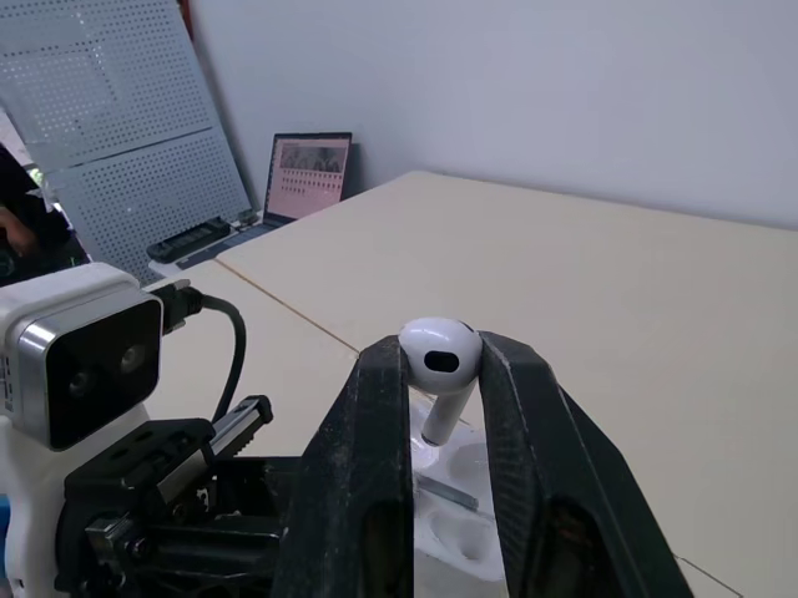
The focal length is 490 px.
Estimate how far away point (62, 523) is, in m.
0.135
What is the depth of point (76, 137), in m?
1.132
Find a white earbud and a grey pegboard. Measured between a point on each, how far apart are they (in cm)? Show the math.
White earbud: at (442, 348), depth: about 9.4 cm
Grey pegboard: at (137, 189), depth: about 123.1 cm
Difference in the image plane: about 74.3 cm
Depth difference = 123.1 - 9.4 = 113.7 cm
Straight-line distance = sqrt(difference in the image plane^2 + depth difference^2) = sqrt(74.3^2 + 113.7^2) = 135.8 cm
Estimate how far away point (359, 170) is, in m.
0.981
